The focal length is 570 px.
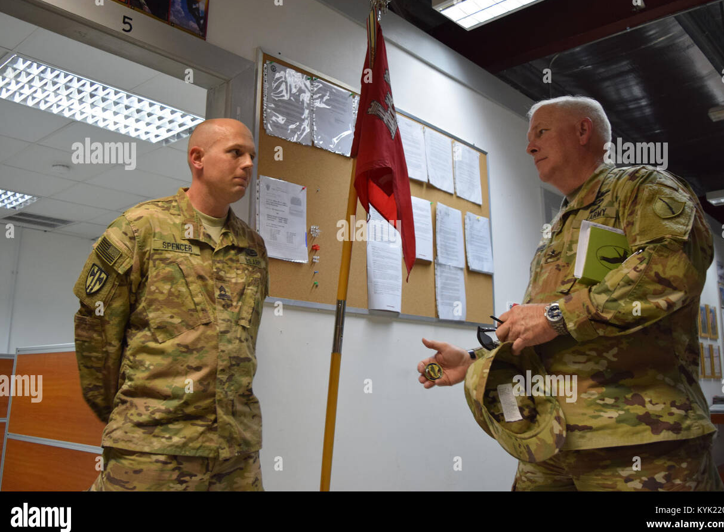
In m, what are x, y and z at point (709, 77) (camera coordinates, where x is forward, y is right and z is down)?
(4.77, 2.96, -1.61)

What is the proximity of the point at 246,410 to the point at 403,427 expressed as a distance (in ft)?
4.56

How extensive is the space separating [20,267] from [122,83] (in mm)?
5315

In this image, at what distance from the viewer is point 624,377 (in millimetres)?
1289

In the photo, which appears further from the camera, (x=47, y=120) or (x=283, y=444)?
(x=47, y=120)

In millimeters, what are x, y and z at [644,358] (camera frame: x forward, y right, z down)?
(1287, 644, 211)

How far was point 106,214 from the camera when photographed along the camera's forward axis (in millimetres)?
7613

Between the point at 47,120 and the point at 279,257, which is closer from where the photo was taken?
the point at 279,257

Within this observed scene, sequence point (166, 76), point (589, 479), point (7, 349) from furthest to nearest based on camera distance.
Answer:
1. point (7, 349)
2. point (166, 76)
3. point (589, 479)

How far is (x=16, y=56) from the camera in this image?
377 centimetres

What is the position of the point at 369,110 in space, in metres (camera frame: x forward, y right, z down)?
(2.33, 0.03, -0.64)

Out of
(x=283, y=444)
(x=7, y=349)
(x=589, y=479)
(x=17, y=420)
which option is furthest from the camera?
(x=7, y=349)

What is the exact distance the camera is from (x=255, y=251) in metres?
1.81

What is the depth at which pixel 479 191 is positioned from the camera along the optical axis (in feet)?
11.9

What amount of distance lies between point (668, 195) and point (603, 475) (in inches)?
25.6

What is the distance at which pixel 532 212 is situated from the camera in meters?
4.16

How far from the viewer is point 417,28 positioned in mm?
3384

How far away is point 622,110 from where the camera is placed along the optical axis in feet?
17.6

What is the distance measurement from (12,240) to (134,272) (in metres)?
7.94

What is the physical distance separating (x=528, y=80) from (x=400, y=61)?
197 centimetres

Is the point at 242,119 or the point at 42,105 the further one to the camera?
the point at 42,105

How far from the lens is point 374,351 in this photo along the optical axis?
275 centimetres
